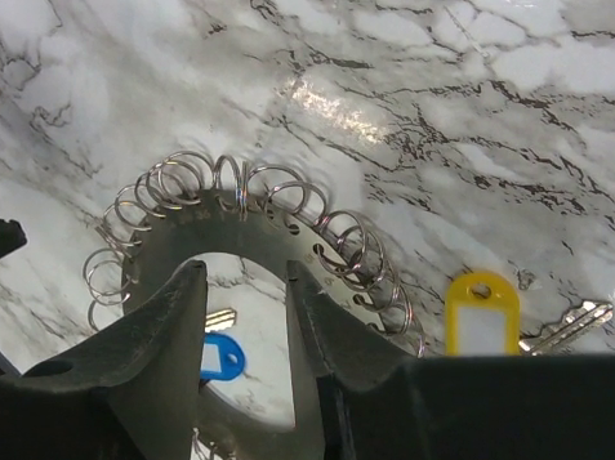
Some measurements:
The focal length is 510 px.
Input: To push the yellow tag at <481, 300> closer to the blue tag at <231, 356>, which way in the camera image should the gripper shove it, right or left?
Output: Left
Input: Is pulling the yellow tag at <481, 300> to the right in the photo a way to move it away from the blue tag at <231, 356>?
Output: Yes
